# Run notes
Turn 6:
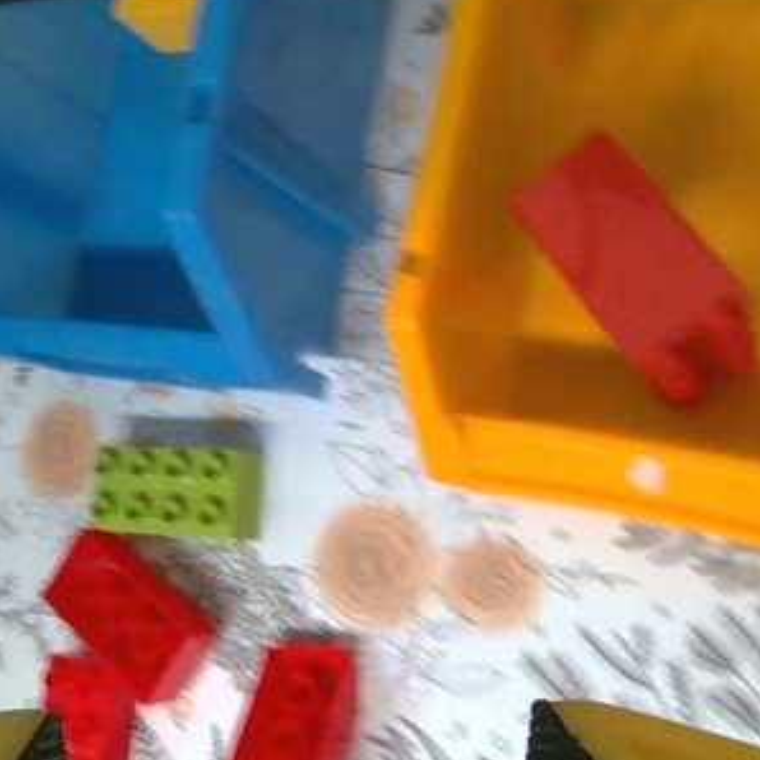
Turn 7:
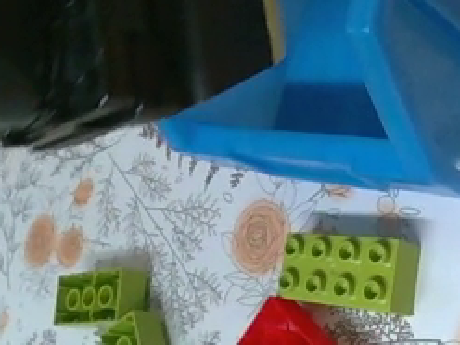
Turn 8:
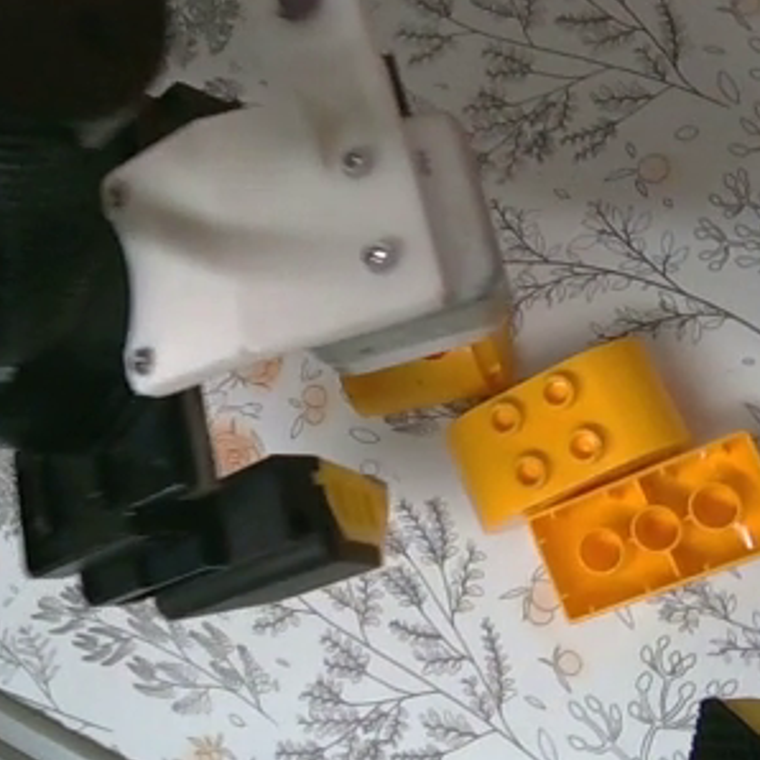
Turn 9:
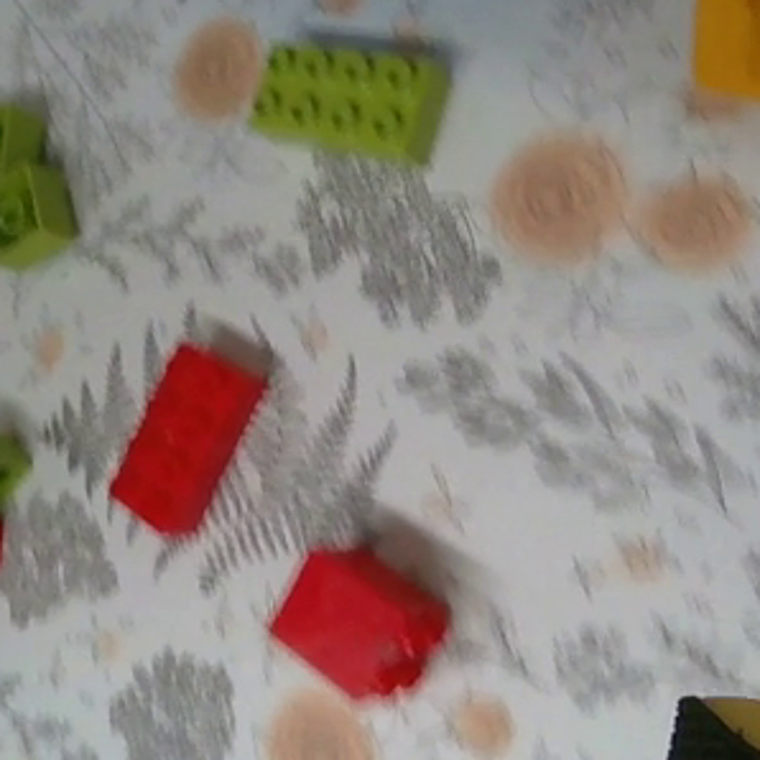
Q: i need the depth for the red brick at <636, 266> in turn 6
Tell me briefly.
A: 245 mm from the camera.
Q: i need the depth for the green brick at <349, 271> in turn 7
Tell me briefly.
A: The depth is 323 mm.
